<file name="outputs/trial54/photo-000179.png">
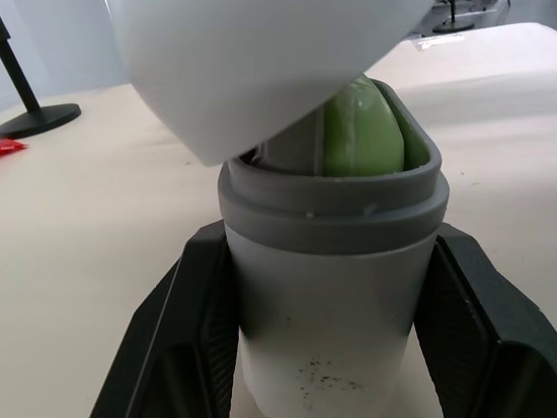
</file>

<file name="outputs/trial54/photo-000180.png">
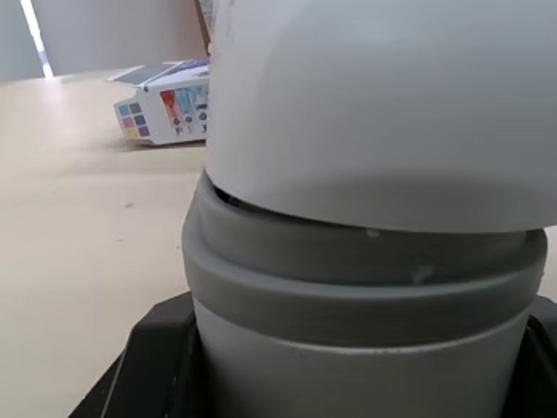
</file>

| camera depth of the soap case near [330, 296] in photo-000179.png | 6.9 cm. |
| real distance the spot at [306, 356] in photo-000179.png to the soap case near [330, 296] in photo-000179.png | 1.8 cm. |
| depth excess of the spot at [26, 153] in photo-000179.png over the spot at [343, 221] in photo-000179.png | 35.5 cm. |
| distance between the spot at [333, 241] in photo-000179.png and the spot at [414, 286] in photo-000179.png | 2.3 cm. |
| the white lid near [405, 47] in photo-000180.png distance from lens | 5.8 cm. |
